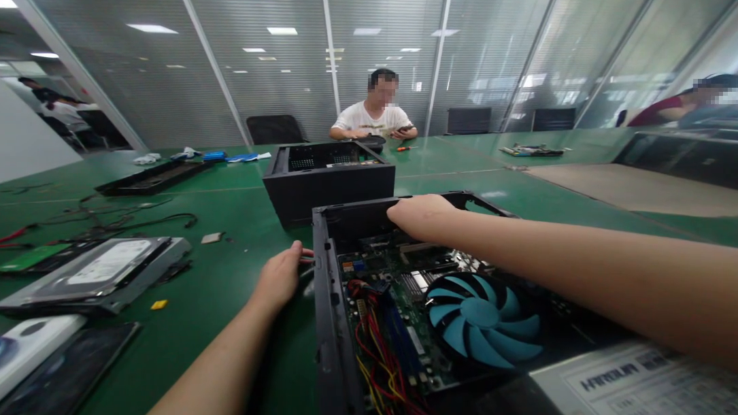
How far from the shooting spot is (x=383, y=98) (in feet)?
4.727

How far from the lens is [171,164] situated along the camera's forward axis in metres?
0.980

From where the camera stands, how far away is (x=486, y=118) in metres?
2.276

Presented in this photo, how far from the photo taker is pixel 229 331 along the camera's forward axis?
24.1 centimetres

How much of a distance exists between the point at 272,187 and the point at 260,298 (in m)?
0.270

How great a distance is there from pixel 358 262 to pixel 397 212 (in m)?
0.162

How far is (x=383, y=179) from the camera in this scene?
1.550ft

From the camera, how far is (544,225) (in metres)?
0.190

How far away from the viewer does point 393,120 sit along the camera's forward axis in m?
1.553

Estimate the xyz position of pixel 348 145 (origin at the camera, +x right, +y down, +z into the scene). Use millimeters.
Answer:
(-75, -300, 764)

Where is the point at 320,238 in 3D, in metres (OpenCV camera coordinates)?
(-0.057, 0.048, 0.249)

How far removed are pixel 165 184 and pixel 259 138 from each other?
1.833 m

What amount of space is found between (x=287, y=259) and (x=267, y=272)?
0.035 meters

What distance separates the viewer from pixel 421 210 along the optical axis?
0.881ft

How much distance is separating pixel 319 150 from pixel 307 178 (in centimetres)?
36.9

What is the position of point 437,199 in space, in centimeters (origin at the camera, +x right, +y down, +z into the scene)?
(8.8, -1.4, 27.4)

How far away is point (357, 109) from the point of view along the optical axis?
148.6 cm
